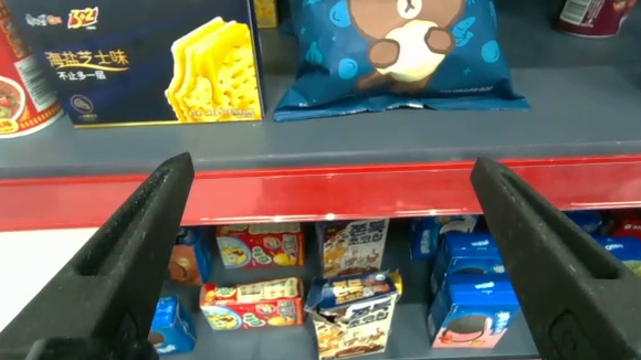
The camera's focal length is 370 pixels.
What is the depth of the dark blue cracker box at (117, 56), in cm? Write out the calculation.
Physical span ≈ 16.4 cm
Edge pixels: (34, 56), (258, 56)
Apparent span = 258 - 34 = 224 px
Distance from the camera = focal length · physical span / apparent span = 370 · 16.4 / 224 = 27.1 cm
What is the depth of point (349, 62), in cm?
27.0
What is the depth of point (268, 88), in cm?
33.9
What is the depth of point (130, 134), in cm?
29.8
